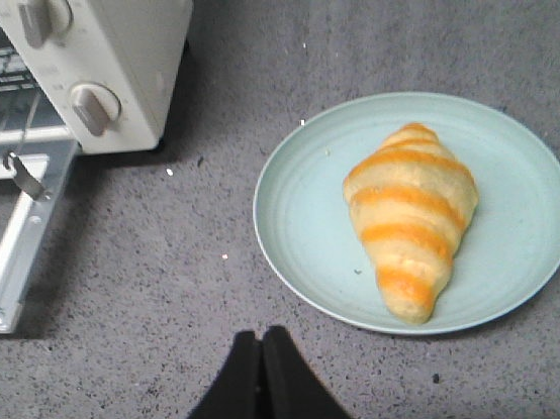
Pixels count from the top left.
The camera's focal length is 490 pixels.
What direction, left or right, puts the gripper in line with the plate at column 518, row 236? Right.
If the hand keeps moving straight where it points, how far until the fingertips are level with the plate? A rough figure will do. 20 centimeters.
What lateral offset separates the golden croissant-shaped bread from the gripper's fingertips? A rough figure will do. Right 9 centimeters.
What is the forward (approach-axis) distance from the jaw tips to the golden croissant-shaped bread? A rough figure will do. 19 centimeters.
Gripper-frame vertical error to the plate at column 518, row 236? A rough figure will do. Down 4 centimeters.
